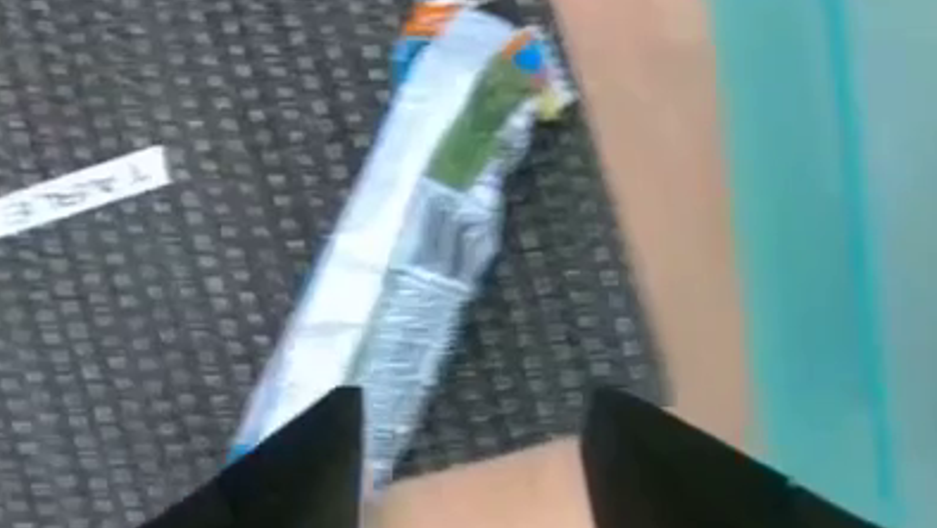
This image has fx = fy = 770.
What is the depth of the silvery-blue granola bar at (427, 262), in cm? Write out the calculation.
Real span ≈ 3.3 cm
Opposite edges: (336, 225), (479, 284)
Span in pixels = √((479 - 336)² + (284 - 225)²) = 155 px
Distance from the camera = focal length × real span / span in pixels = 770 × 3.3 / 155 = 16.4 cm
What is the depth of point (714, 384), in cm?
16.6
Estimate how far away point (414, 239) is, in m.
0.151
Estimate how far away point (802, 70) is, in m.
0.163
